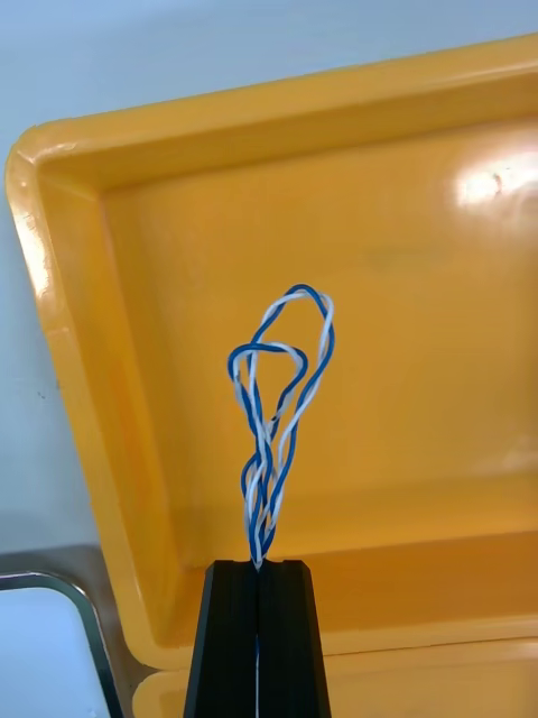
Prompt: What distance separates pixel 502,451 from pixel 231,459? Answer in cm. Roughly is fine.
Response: 18 centimetres

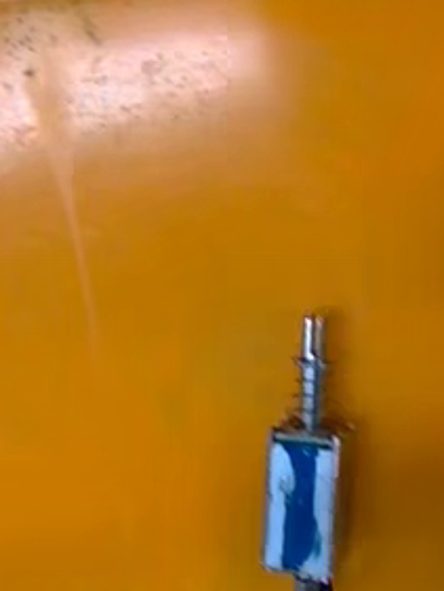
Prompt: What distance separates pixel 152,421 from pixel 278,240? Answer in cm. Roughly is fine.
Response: 5 centimetres

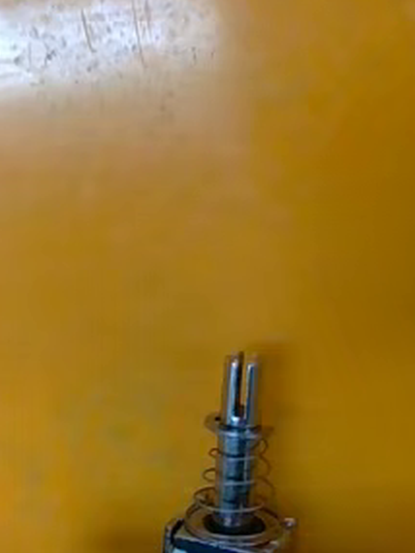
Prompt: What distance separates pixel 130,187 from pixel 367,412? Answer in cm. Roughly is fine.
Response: 5 centimetres

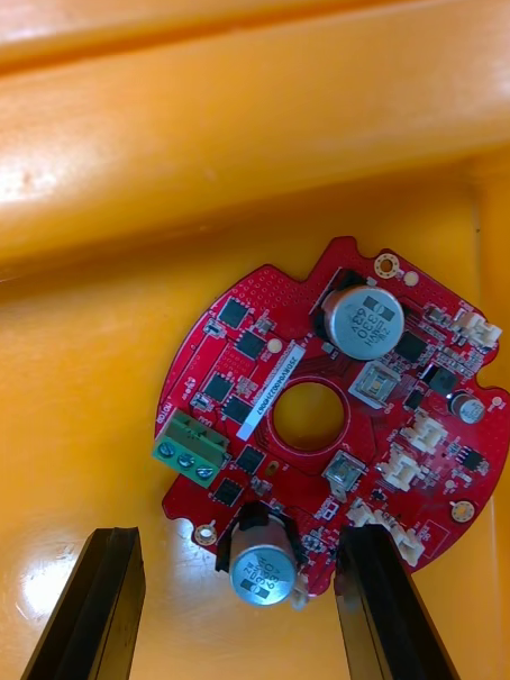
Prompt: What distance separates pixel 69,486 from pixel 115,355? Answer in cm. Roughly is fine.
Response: 4 centimetres

